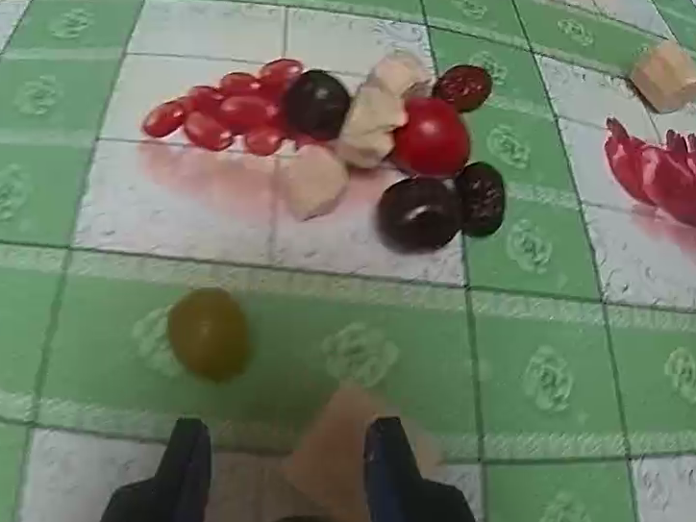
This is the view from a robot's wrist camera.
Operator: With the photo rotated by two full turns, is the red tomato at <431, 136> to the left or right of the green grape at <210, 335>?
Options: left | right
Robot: right
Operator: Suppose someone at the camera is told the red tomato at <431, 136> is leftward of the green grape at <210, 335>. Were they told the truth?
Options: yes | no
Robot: no
